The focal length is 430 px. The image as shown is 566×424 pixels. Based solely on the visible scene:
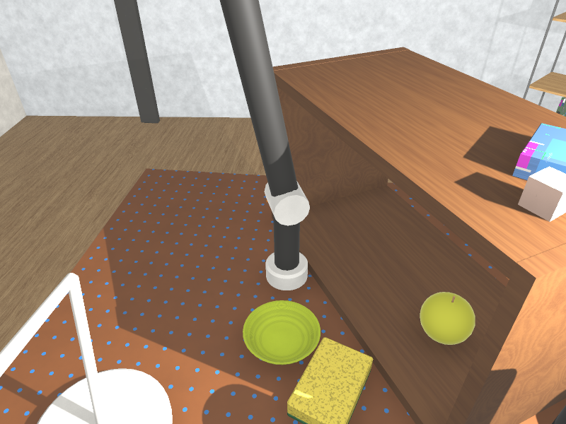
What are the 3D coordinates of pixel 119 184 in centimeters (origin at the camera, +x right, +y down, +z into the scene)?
(-99.8, -17.1, 261.4)

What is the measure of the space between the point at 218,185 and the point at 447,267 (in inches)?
19.93

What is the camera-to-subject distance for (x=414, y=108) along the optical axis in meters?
0.546

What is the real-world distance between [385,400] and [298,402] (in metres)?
0.117

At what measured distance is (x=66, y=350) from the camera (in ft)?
2.008

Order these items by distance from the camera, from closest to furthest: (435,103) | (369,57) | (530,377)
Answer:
(530,377), (435,103), (369,57)

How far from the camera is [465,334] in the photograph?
0.561 meters

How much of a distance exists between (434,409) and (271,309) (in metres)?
0.256

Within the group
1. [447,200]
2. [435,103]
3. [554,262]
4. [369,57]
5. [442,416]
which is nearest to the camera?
[554,262]

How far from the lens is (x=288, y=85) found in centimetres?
62.0

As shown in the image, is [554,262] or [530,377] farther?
[530,377]

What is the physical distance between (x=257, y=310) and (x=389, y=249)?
266 millimetres

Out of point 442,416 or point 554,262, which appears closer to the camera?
point 554,262

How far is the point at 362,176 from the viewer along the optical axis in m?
0.872

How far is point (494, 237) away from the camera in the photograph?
0.341 m

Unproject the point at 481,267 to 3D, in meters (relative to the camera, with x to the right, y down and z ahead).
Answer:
(0.332, 0.093, 0.715)

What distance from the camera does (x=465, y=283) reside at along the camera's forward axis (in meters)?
0.686

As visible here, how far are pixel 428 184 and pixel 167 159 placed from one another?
2.632m

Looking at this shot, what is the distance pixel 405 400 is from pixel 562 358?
18.3 cm

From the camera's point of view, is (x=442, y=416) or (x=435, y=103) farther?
(x=435, y=103)

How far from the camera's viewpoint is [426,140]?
474 mm

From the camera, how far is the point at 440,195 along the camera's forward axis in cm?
38.9

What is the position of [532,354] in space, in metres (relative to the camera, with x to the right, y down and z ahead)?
(0.231, 0.132, 0.396)
